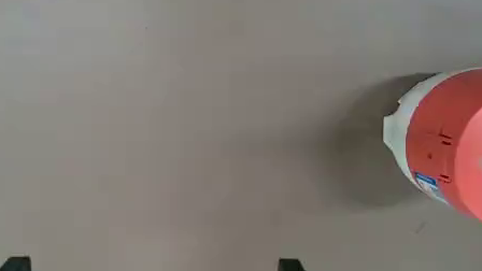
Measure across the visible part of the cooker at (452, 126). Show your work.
Actual span ≈ 16.5 cm
Opposite edges: (452, 72), (452, 207)
Span in pixels = 207 - 72 = 135 px
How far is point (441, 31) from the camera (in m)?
0.58
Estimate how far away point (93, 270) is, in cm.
66.9
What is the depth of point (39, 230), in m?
0.66
